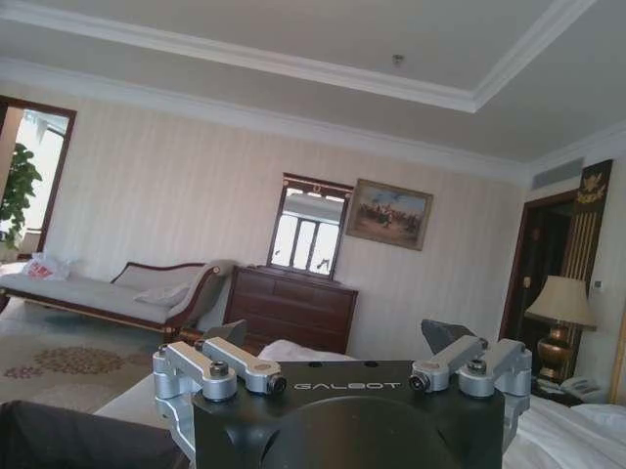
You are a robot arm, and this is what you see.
What's the range from the camera to the spot at (364, 314) (m)? Round it. 3.9
Which of these is closer to the viewer: the spot at (301, 163) or the spot at (587, 152)? spot at (587, 152)
What's the depth to the spot at (285, 84) (m)? Round it. 3.2
